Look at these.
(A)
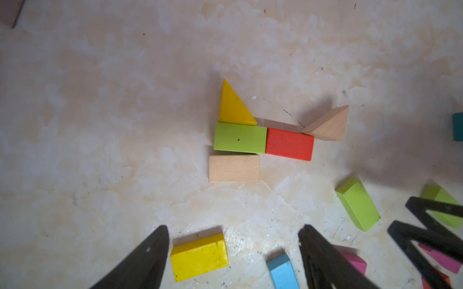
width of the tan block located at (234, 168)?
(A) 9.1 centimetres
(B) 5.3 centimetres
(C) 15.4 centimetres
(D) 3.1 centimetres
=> (D)
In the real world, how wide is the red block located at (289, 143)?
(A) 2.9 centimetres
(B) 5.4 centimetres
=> (A)
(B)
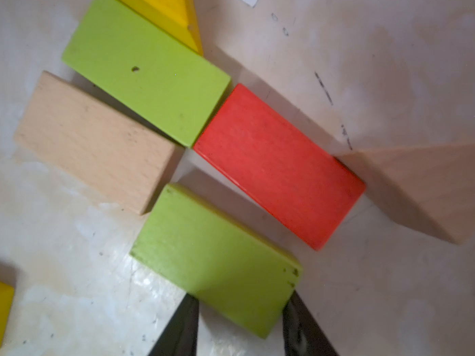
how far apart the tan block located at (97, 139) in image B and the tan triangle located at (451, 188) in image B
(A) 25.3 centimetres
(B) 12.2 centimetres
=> (B)
